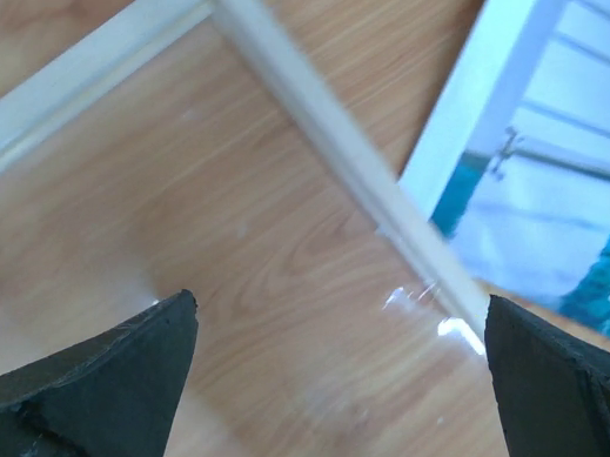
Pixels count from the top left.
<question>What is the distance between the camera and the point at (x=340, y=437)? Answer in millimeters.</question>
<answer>The picture puts the point at (x=340, y=437) at a depth of 305 millimeters.</answer>
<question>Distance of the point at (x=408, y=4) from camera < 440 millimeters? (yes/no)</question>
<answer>Yes</answer>
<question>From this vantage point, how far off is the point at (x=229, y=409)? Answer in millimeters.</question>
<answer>The depth of the point at (x=229, y=409) is 292 millimeters.</answer>
